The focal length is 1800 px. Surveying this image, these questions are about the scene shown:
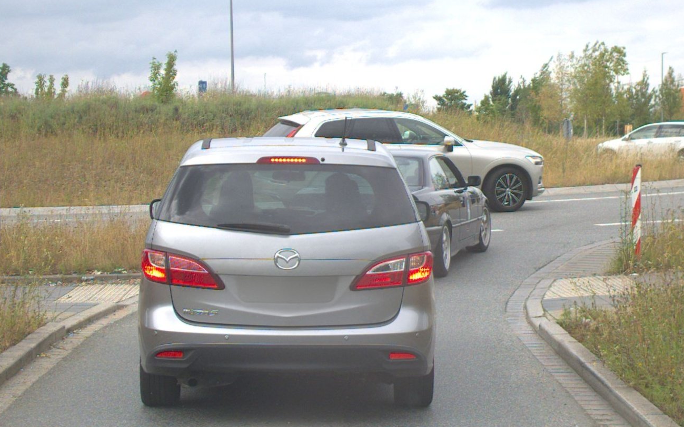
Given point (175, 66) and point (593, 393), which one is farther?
point (175, 66)

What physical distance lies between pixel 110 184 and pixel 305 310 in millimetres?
23126

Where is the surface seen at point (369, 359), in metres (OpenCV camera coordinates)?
(0.15, 0.79, 9.82)

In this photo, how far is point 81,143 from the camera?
36.0 metres

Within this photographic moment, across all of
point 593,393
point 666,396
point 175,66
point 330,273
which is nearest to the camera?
point 330,273

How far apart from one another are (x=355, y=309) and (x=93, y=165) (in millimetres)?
25139

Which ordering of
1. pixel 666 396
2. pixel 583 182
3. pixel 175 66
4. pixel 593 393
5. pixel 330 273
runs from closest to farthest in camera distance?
1. pixel 330 273
2. pixel 666 396
3. pixel 593 393
4. pixel 583 182
5. pixel 175 66

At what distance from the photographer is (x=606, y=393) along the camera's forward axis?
1146 cm

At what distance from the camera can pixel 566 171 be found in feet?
114

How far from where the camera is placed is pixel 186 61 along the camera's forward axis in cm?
4105

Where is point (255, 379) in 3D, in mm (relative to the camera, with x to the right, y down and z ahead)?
(-487, 935, 10204)

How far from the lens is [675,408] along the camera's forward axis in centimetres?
999

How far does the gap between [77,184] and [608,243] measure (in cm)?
1373

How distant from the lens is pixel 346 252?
389 inches

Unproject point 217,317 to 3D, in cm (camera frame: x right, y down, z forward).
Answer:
(-68, 57, 992)

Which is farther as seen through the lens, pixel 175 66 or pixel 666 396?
pixel 175 66

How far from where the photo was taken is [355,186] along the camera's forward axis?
9872 mm

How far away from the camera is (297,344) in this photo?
9.79 meters

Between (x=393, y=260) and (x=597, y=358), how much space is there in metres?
3.07

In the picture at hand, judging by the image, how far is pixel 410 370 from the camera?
32.5ft

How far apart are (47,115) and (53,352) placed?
2667cm

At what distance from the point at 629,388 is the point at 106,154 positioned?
82.9 ft

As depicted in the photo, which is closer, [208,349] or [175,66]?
[208,349]
